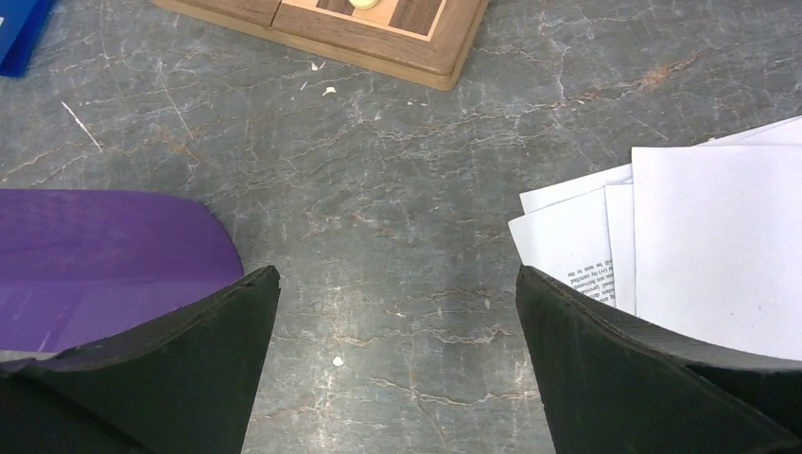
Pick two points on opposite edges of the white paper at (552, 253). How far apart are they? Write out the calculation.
Real size ≈ 5.6 cm
Opposite edges: (521, 257), (609, 247)
Size in pixels = √((609 - 521)² + (257 - 247)²) = 89 px
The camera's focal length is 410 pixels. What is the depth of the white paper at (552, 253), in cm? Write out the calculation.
Distance from the camera = focal length × real size / size in pixels = 410 × 5.6 / 89 = 25.8 cm
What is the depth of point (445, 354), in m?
0.27
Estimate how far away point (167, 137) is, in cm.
33.9
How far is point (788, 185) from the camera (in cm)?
24.9
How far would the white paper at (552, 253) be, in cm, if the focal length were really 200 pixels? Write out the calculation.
Distance from the camera = focal length × real size / size in pixels = 200 × 5.6 / 89 = 12.6 cm
